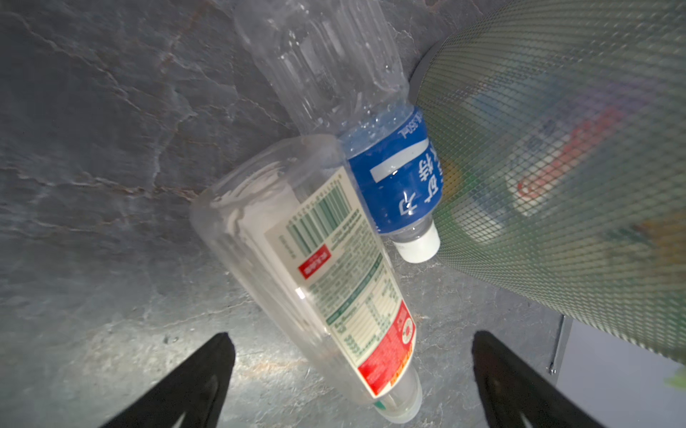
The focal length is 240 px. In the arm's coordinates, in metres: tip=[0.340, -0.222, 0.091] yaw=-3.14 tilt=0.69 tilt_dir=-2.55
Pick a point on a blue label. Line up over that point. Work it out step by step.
Blue label: pixel (393, 177)
Spot straight below the gripper: (336, 337)
Gap right in the picture ≈ 0.035 m
Gap up in the picture ≈ 0.063 m
Picture right, in the arm's axes = (cos(yaw), sin(yaw)) = (cos(-3.14), sin(-3.14)) = (-1.000, -0.002)
Picture up, in the arm's axes = (-sin(yaw), cos(yaw)) = (0.002, -1.000)
Move = gap right × picture right + gap up × picture up = 0.035 × (-1.000, -0.002) + 0.063 × (0.002, -1.000) = (-0.035, -0.063) m
New position = tip + move = (0.340, -0.222) + (-0.035, -0.063) = (0.305, -0.285) m
Distance to move = √((-0.035)² + (-0.063)²) = 0.072 m
Lined up already (within 0.02 m)? 0.072 ≥ 0.02, so no
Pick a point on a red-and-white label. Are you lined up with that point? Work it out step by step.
Red-and-white label: pixel (334, 277)
Spot straight below the gripper: (336, 337)
Gap right in the picture ≈ -0.004 m
Gap up in the picture ≈ 0.026 m
Picture right, in the arm's axes = (cos(yaw), sin(yaw)) = (cos(-3.14), sin(-3.14)) = (-1.000, -0.002)
Picture up, in the arm's axes = (-sin(yaw), cos(yaw)) = (0.002, -1.000)
Move = gap right × picture right + gap up × picture up = -0.004 × (-1.000, -0.002) + 0.026 × (0.002, -1.000) = (0.004, -0.026) m
New position = tip + move = (0.340, -0.222) + (0.004, -0.026) = (0.344, -0.248) m
Distance to move = √(0.004² + (-0.026)²) = 0.026 m
Lined up (within 0.02 m)? 0.026 ≥ 0.02, so no
